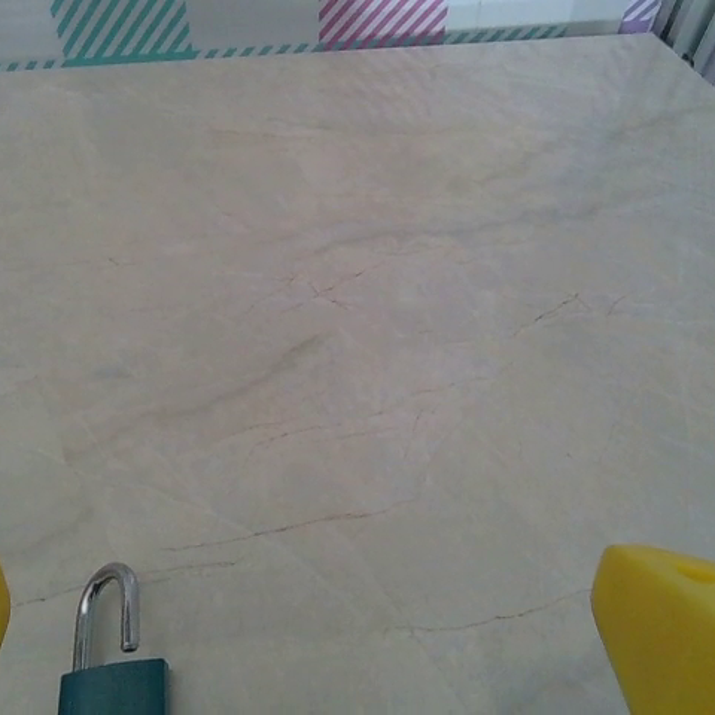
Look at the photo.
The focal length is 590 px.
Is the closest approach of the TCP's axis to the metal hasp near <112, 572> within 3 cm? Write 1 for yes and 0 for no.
0
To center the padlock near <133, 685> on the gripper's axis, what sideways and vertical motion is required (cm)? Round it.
left 4 cm and down 5 cm
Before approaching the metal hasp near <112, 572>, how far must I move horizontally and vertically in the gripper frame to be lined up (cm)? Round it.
left 5 cm and down 5 cm
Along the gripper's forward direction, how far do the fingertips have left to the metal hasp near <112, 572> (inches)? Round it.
approx. 2 in
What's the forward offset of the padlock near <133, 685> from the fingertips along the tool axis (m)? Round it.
approx. 0.02 m
